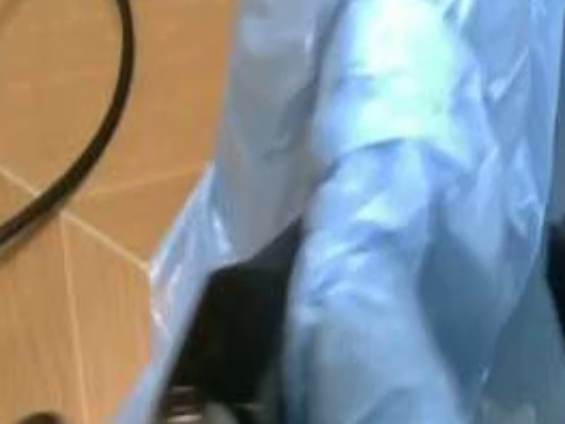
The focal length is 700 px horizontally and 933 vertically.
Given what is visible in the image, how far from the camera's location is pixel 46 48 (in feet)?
1.36

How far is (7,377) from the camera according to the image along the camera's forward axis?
331 mm

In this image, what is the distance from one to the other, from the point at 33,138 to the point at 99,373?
11.0 centimetres

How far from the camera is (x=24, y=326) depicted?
342 mm

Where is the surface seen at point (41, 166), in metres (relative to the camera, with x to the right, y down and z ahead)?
(-0.121, -0.017, 0.380)

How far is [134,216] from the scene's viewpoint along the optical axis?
37.0 cm

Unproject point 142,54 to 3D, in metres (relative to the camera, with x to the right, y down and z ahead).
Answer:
(-0.077, -0.067, 0.416)

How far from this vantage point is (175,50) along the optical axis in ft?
1.37

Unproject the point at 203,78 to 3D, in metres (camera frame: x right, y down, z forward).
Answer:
(-0.043, -0.057, 0.411)

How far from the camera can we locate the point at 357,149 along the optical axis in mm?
121

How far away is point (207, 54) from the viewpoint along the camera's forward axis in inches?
16.46

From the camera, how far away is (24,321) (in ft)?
1.12

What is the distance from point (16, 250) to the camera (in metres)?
0.36
